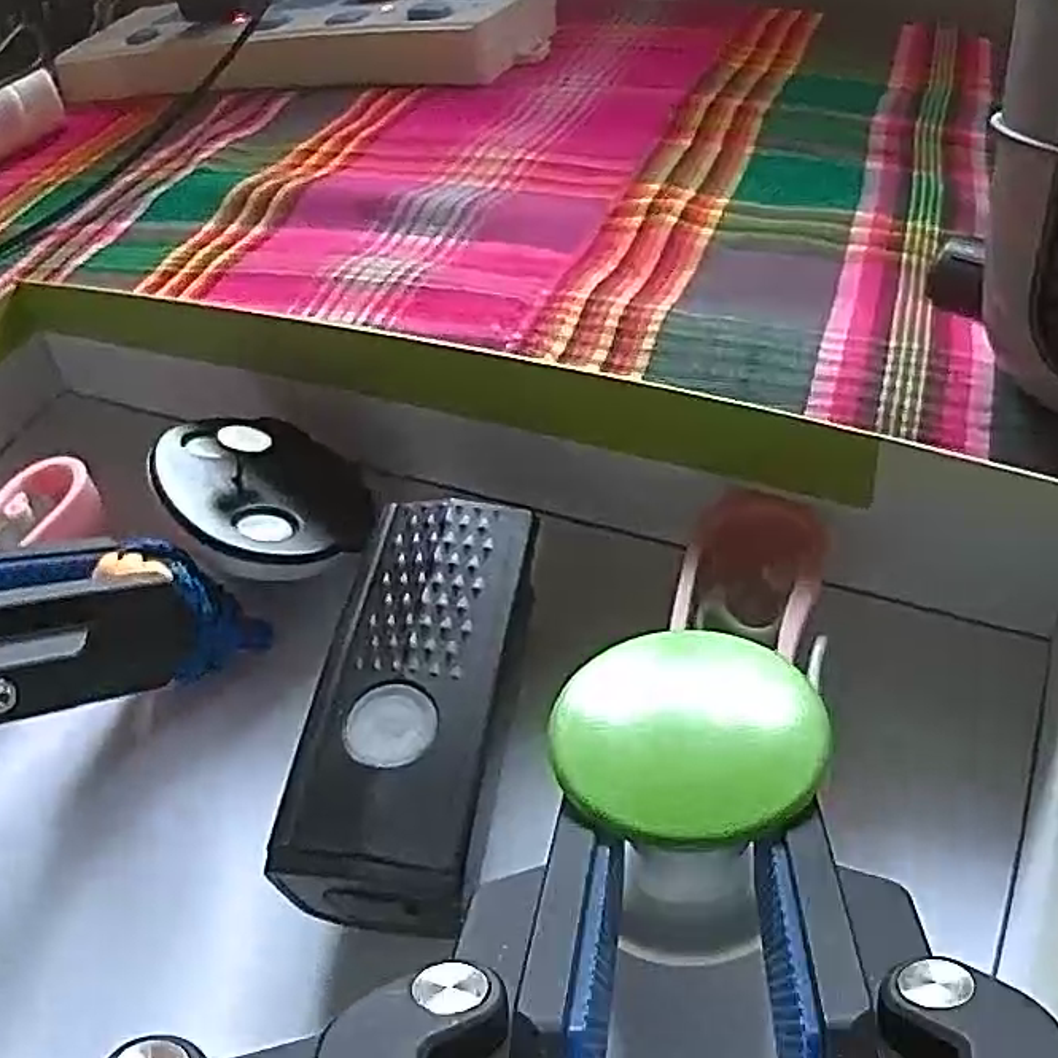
- Does the pink clip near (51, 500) fail to be nearer the camera than the black remote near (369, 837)?
- Yes
- Scanning the picture right to left like Arabic text, which would you reach first, the black remote or the pink clip?
- The black remote
- Taking error as where the robot ended minus where it should be, in image x increasing rightward: if it should be at the black remote but ended at the pink clip, is the error positive or negative?
- Negative
- Would the horizontal pixel coordinate of the centre be larger than that of the green-capped knob?
- No
